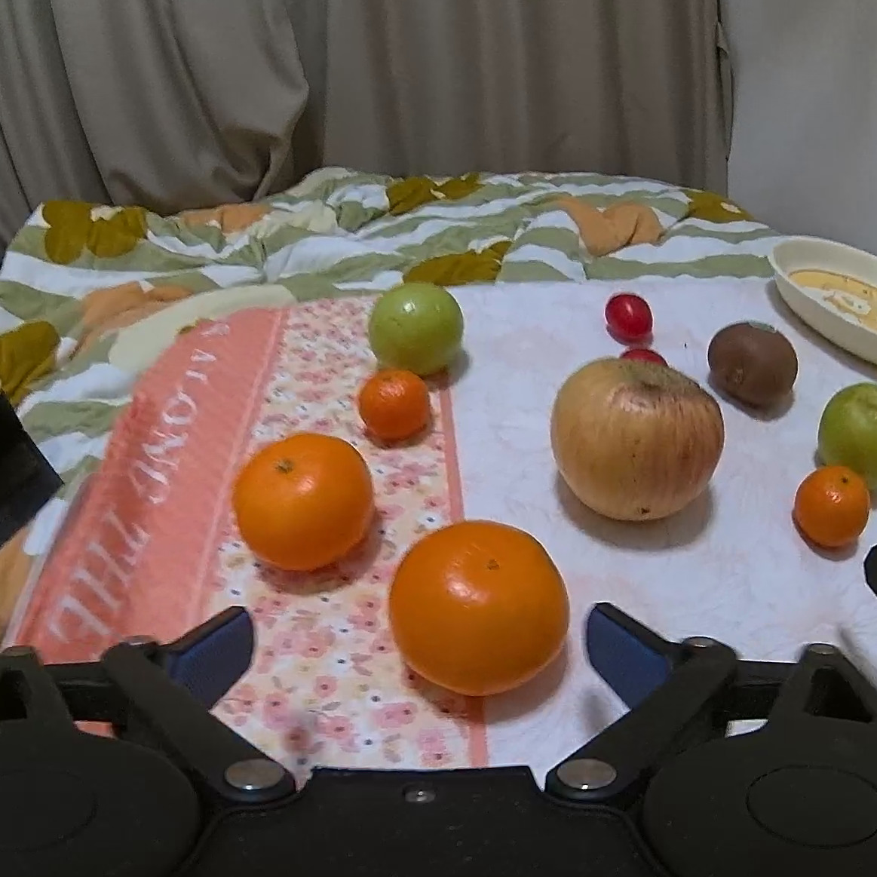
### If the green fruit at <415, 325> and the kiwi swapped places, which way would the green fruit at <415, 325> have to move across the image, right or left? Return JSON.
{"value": "right"}

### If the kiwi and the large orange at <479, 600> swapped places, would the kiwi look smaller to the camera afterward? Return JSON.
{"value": "no"}

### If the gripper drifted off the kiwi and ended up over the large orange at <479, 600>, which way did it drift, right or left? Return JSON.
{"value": "left"}

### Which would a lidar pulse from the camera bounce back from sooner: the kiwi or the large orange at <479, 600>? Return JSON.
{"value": "the large orange"}

